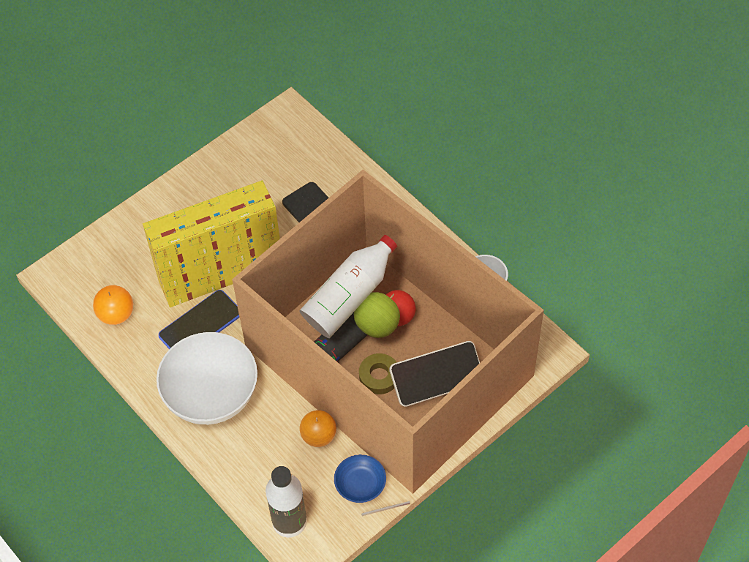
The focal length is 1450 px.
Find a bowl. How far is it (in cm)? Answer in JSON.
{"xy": [207, 377], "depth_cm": 248.6}
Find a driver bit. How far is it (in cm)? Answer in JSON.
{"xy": [385, 508], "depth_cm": 235.2}
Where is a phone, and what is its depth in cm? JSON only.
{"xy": [433, 372], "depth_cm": 244.6}
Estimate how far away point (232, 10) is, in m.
3.828
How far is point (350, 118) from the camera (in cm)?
363.0
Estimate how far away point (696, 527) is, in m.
2.429
